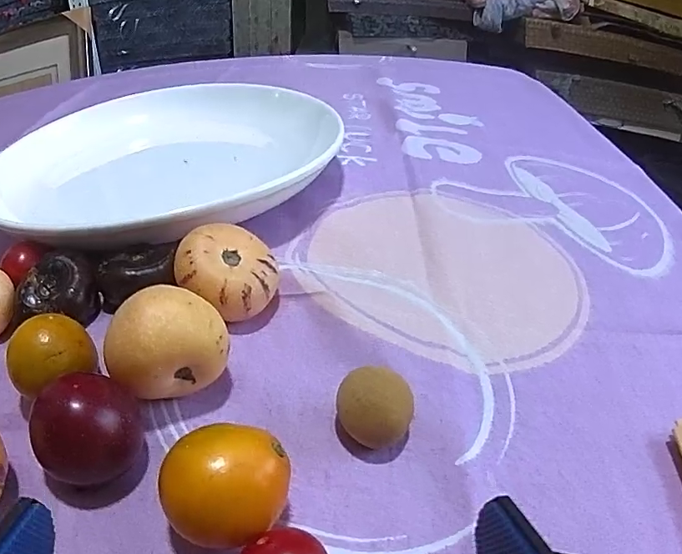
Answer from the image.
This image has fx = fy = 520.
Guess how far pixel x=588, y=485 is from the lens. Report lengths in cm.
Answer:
about 17 centimeters
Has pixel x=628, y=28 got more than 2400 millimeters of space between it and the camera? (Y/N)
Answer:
N
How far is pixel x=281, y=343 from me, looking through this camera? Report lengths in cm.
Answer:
about 22 centimeters
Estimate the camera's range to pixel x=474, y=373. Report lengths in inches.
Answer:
about 8 inches
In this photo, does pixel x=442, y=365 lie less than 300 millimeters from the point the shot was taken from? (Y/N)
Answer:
Y
